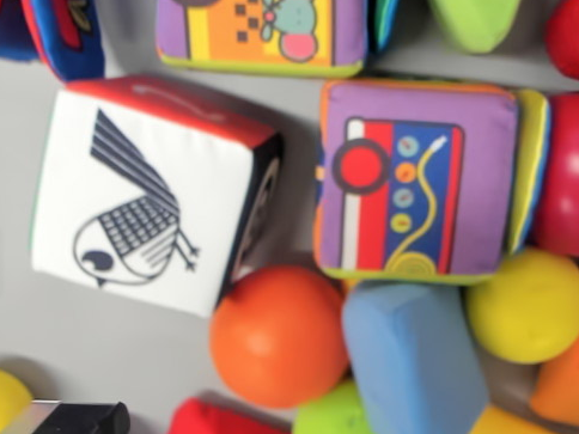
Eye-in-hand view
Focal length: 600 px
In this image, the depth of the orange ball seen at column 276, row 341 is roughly 28.0 centimeters.
